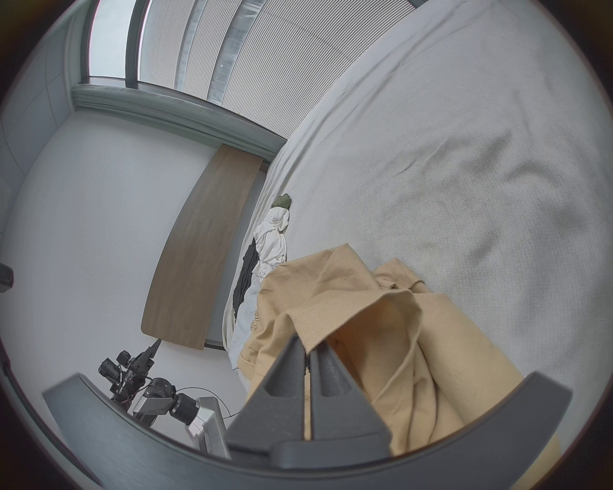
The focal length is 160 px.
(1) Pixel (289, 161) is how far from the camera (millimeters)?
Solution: The camera is 765 millimeters from pixel (289, 161).
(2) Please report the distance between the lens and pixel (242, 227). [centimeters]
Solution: It's 114.7 centimeters away.
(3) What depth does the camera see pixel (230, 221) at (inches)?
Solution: 41.8 inches or so.
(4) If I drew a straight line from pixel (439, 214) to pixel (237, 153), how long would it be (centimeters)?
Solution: Around 151.9 centimeters.
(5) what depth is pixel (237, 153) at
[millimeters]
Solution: It's about 1235 millimeters away.
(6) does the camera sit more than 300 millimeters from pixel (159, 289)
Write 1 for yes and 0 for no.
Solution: 1
